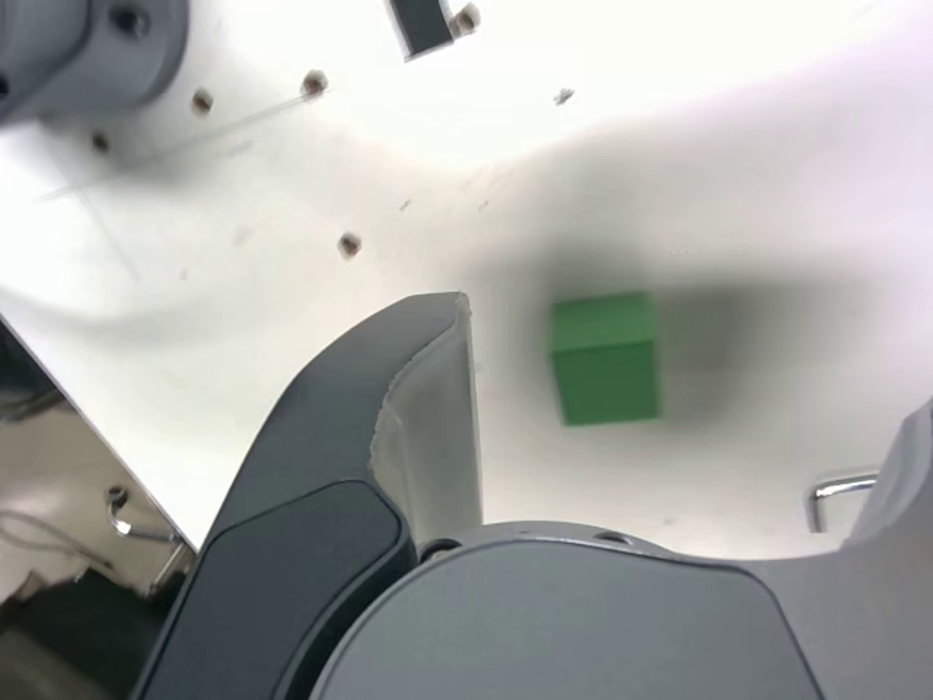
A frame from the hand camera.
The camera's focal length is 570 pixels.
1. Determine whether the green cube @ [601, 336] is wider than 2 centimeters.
yes
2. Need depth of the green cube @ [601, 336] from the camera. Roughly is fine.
It's roughly 0.22 meters from the lens.
